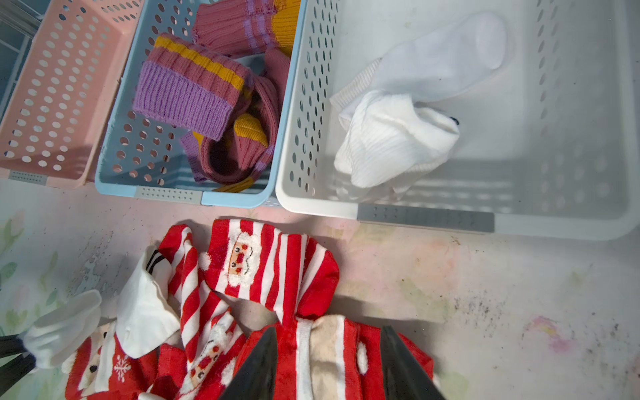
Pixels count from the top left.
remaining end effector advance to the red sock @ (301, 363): 0.058 metres
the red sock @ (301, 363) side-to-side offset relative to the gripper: Left 0.020 metres
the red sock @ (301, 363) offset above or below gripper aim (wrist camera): Down 0.117 metres
